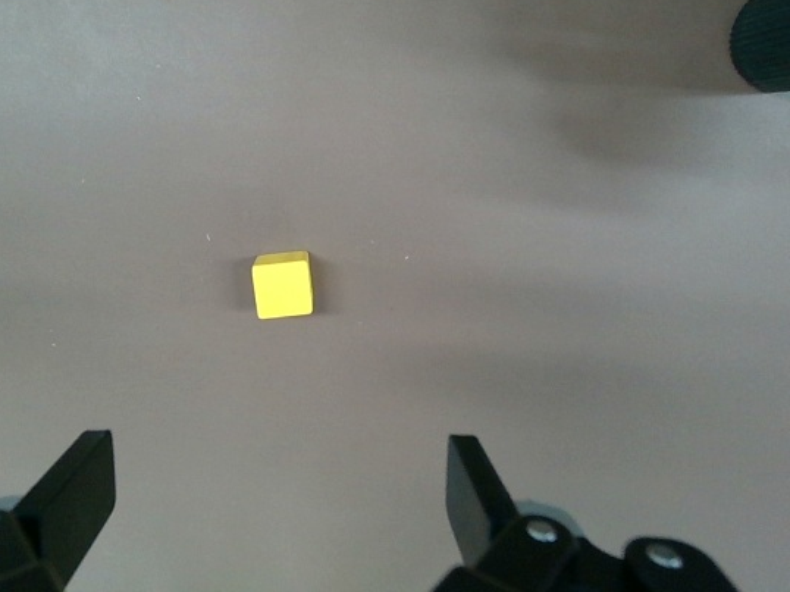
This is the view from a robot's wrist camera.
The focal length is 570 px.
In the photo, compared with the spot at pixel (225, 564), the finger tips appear higher.
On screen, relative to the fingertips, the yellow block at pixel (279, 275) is higher.
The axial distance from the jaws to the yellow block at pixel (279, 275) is 34 cm.
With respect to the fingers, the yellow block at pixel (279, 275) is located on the left.
